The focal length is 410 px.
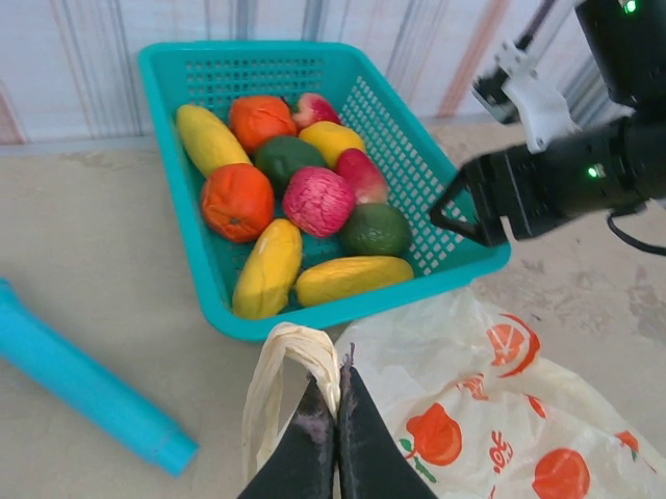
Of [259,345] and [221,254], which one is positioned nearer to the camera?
[259,345]

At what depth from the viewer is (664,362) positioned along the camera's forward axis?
0.44 meters

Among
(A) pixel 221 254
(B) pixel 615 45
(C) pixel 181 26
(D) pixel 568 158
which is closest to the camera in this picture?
(B) pixel 615 45

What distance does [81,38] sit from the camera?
1.333 ft

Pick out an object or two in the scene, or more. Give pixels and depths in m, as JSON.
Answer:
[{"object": "bag", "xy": [474, 399], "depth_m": 0.317}, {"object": "cream handle", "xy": [303, 341], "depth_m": 0.091}, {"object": "basket", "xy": [411, 146], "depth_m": 0.431}, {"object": "blue tube", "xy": [84, 386], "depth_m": 0.283}]

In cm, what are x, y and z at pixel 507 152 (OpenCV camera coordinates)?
(12.0, -6.3, 27.0)

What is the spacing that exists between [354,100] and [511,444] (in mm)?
406

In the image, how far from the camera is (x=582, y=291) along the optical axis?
483 millimetres

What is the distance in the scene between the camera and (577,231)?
1.801 feet

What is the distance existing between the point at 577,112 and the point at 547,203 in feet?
2.07

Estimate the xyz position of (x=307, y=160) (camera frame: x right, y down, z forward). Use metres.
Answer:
(-0.022, -0.090, 0.425)

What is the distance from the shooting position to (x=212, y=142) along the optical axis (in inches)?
16.67

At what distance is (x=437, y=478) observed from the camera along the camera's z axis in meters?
0.28

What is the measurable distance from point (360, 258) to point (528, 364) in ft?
0.56

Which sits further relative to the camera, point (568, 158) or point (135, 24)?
point (135, 24)

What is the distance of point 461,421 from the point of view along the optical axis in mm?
305

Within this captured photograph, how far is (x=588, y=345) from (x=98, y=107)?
61.3 centimetres

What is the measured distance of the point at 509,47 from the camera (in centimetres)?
26.8
